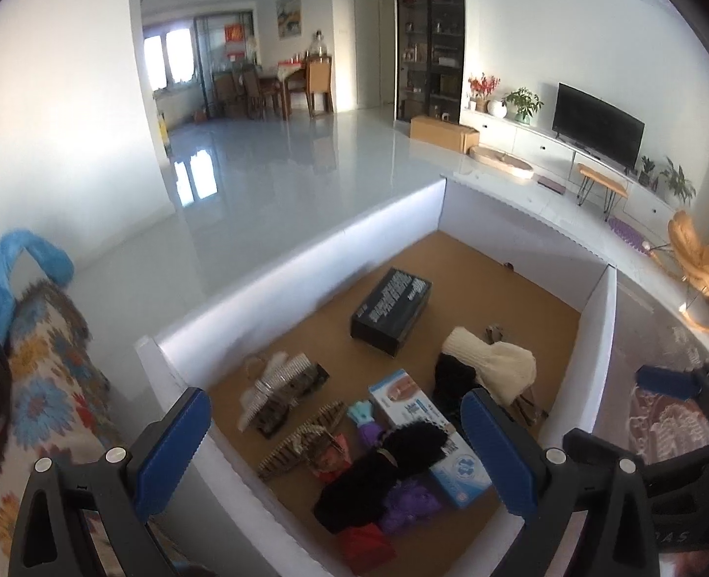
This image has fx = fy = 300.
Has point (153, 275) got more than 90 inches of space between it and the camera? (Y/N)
N
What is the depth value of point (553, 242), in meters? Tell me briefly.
From where the picture was taken, point (553, 242) is about 0.350 meters away.
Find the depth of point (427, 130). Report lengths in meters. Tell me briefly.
The depth of point (427, 130) is 2.578 meters.
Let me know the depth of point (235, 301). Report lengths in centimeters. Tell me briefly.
In camera coordinates, point (235, 301) has a depth of 26.0 centimeters.
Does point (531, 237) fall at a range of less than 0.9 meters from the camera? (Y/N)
Y
